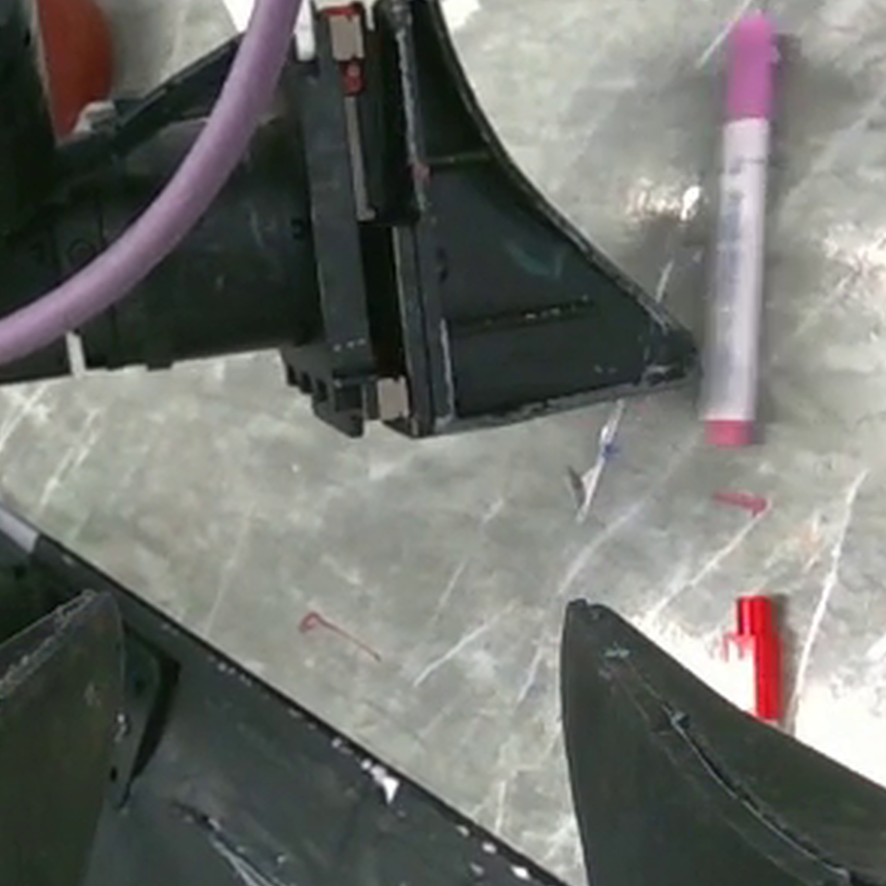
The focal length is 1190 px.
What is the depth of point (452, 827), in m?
0.394
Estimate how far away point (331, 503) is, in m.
0.442
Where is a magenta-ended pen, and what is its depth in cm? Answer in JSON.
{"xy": [733, 334], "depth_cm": 34.5}
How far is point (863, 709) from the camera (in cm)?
31.4
